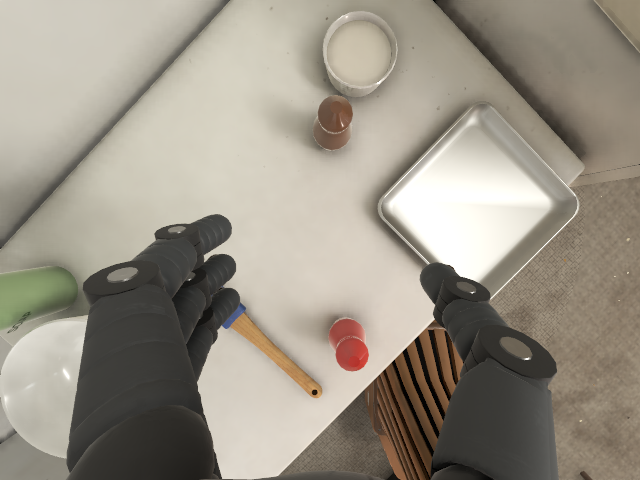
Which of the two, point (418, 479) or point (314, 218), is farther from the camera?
point (418, 479)

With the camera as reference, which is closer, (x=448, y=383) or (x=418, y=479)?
(x=418, y=479)

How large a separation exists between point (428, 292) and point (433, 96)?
29.0 cm

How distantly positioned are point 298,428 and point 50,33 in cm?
49.1

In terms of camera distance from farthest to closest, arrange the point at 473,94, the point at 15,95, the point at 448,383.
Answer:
the point at 448,383 > the point at 473,94 > the point at 15,95

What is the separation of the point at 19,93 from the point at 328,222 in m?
0.317

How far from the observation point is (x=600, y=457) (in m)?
1.182

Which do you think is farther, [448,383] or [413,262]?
[448,383]

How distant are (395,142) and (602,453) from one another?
196.1 centimetres

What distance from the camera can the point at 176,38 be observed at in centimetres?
28.6

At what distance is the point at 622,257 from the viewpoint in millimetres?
1127

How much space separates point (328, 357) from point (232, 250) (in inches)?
7.51

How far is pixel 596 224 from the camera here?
111.5 cm

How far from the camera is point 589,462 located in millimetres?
1183

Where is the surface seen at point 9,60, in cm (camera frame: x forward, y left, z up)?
(19.7, 25.5, 14.8)

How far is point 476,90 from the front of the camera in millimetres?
305

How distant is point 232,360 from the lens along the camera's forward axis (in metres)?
0.318

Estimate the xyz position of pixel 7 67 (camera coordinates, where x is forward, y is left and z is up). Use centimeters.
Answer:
(19.9, 26.0, 14.3)

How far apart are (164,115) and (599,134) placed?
1.763 ft

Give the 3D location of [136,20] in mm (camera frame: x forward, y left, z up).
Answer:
(242, 186, 223)

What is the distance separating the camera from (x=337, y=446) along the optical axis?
3.776ft

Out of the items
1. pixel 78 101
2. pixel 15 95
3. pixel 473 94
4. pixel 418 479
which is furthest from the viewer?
pixel 418 479

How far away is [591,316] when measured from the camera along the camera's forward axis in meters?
1.140
